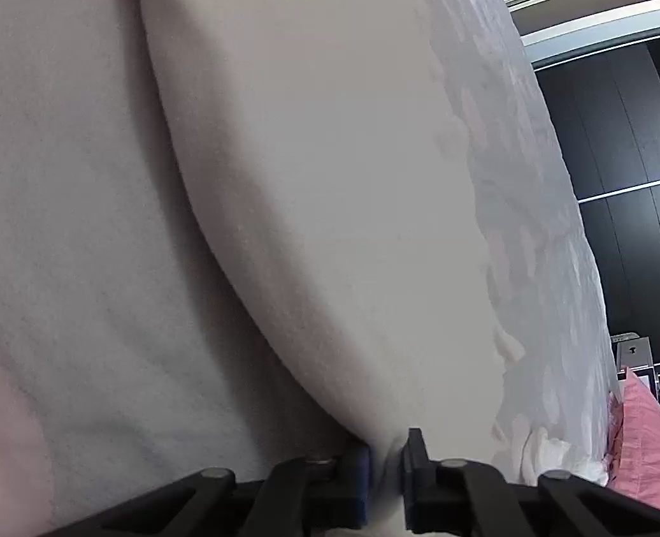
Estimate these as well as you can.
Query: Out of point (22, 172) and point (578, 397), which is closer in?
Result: It looks like point (22, 172) is nearer.
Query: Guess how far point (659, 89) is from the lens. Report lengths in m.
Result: Approximately 1.857 meters.
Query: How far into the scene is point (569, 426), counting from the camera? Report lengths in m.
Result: 0.571 meters from the camera.
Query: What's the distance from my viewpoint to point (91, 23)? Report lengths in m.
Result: 0.131 meters, roughly.
